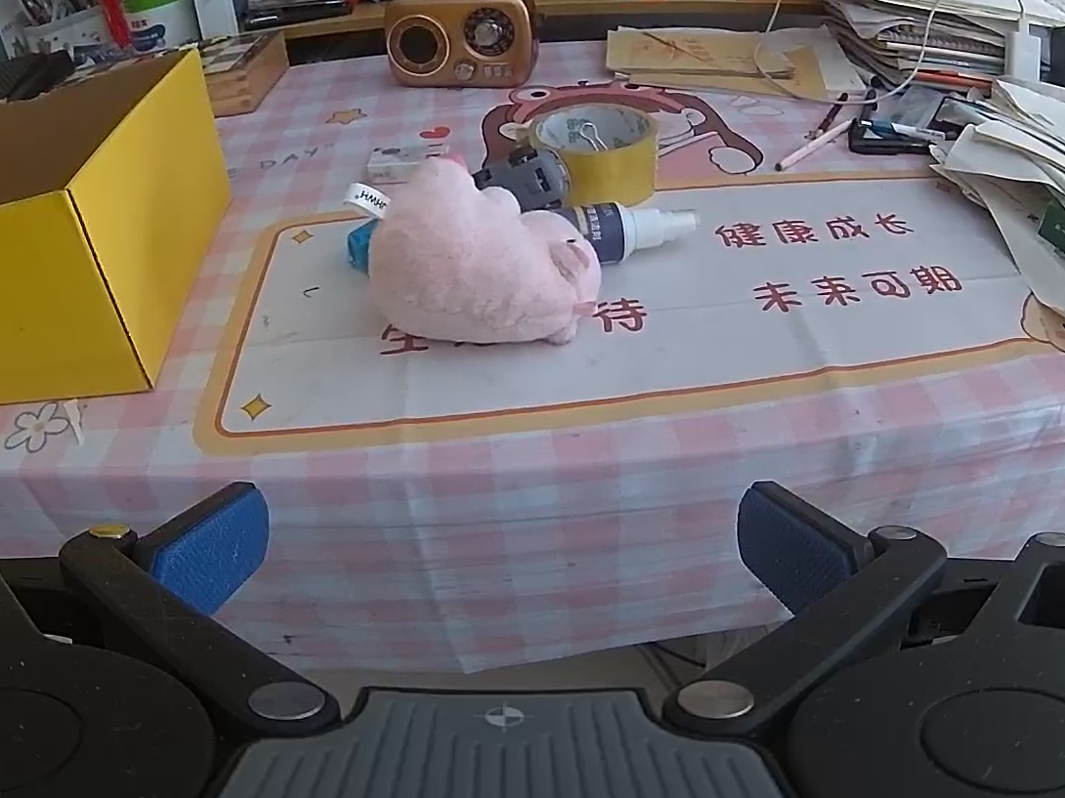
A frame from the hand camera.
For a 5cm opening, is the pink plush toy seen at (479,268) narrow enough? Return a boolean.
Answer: false
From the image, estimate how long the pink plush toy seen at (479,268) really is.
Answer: approximately 10.5cm
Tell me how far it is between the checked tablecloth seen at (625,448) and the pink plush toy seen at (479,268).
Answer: approximately 10.0cm
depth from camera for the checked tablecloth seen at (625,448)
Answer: approximately 29.9cm
